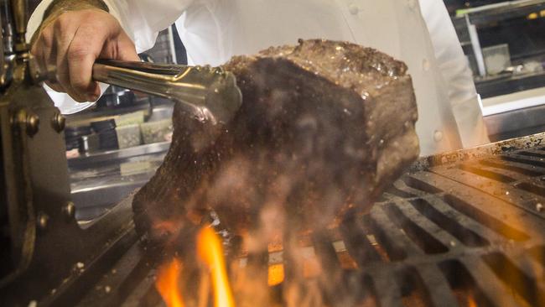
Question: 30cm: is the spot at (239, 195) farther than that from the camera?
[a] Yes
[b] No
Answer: [a] Yes

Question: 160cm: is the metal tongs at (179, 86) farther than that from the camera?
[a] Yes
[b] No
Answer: [b] No

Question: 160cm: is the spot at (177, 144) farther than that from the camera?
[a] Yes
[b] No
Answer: [b] No

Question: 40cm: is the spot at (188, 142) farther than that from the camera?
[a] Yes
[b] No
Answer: [a] Yes

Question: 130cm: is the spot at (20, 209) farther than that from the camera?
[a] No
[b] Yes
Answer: [a] No

